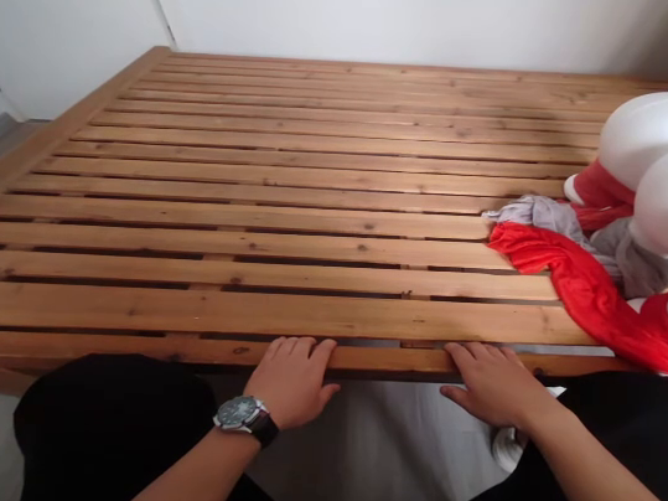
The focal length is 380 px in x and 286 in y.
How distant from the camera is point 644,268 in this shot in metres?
0.59

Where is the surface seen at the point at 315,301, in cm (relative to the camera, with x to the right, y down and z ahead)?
(-2.6, 10.5, 63.1)

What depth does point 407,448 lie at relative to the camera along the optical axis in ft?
2.97

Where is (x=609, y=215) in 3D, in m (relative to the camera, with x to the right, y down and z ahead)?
(0.522, -0.087, 0.677)

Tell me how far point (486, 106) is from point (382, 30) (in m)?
0.57

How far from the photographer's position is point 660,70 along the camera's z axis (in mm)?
1226

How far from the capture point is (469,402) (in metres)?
0.47

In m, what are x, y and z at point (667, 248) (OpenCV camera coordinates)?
(0.519, -0.004, 0.553)

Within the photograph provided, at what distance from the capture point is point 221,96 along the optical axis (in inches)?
42.31

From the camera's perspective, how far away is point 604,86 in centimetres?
114.4

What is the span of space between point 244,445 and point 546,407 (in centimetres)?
30.8

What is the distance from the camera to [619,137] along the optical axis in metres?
0.61

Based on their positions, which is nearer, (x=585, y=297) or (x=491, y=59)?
(x=585, y=297)

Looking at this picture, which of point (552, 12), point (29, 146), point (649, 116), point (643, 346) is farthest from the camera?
point (552, 12)

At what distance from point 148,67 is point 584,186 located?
1.32m

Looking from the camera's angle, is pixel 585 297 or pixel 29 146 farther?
pixel 29 146

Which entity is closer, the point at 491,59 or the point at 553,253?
the point at 553,253

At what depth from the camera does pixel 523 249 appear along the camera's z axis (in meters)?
0.66

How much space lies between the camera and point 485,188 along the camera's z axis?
0.80 metres

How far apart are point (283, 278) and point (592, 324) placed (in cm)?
48.8

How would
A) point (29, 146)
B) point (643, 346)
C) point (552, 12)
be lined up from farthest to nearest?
point (552, 12) → point (29, 146) → point (643, 346)

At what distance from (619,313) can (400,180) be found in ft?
1.66

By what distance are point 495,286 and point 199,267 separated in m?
0.50
